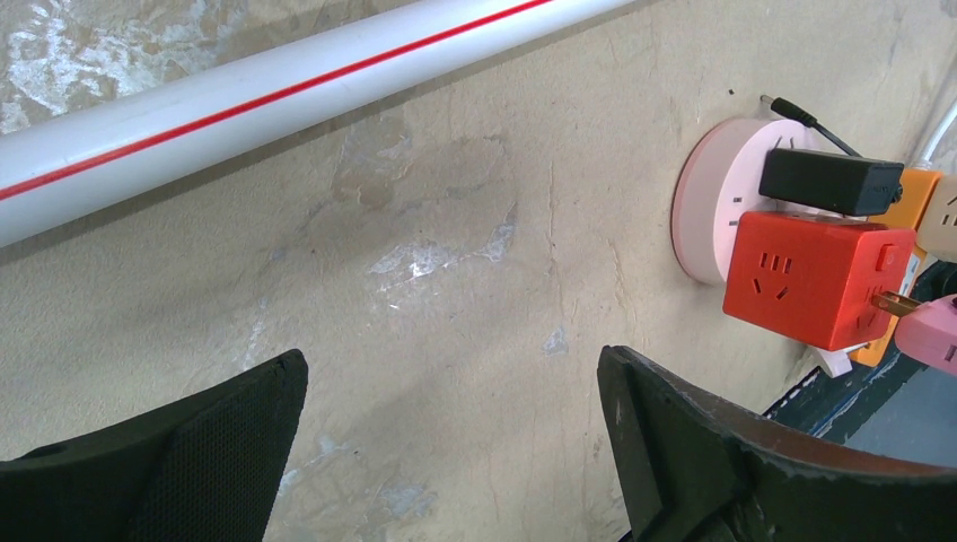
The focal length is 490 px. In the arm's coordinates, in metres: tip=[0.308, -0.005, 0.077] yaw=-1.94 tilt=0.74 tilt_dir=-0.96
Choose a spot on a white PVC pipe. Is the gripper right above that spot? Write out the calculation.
White PVC pipe: pixel (85, 160)
Spot straight below the gripper: (392, 296)
Error right in the picture: about -0.091 m
Error up in the picture: about 0.057 m
Picture right, in the arm's axes = (cos(yaw), sin(yaw)) = (cos(-1.94), sin(-1.94)) = (-0.361, -0.933)
Picture up, in the arm's axes = (-sin(yaw), cos(yaw)) = (0.933, -0.361)
Move = error right * picture right + error up * picture up = -0.091 * (-0.361, -0.933) + 0.057 * (0.933, -0.361) = (0.086, 0.064) m
Goal = tip + move = (0.308, -0.005) + (0.086, 0.064) = (0.394, 0.059) m
Length of the move = sqrt(0.086^2 + 0.064^2) = 0.107 m
Lined up (within 0.02 m)? 0.107 >= 0.02, so no
